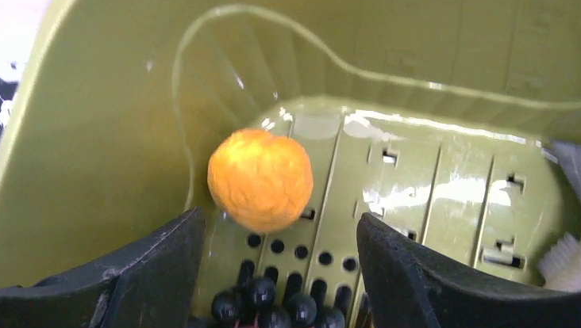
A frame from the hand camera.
the surface at 563,47 compared to the surface at 565,284, nearer - The surface at 563,47
the surface at 374,24/the surface at 228,256 farther from lens - The surface at 228,256
the surface at 121,66 camera depth - 11.5 centimeters
estimated 3D distance, the surface at 228,256 to the surface at 509,203 - 17.8 centimeters
farther from lens, the surface at 115,82 or the surface at 509,203 - The surface at 509,203
